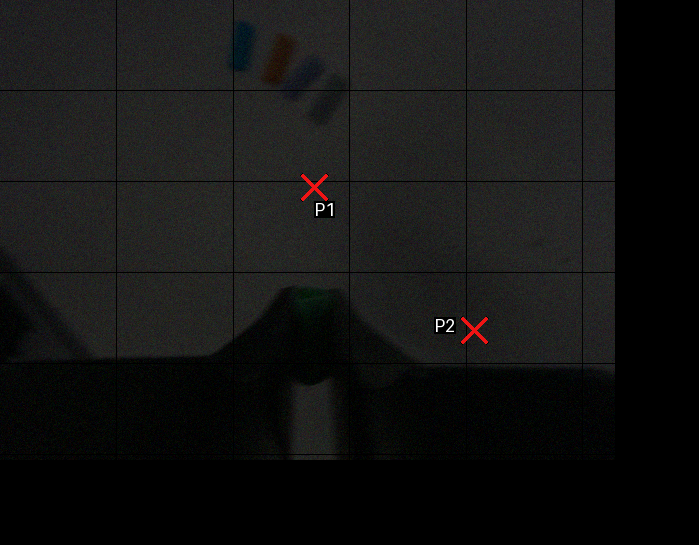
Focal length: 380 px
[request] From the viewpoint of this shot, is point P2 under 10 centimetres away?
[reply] No.
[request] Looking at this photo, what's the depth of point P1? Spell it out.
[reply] Twenty-four centimetres.
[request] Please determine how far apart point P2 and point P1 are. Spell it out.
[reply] Thirteen centimetres.
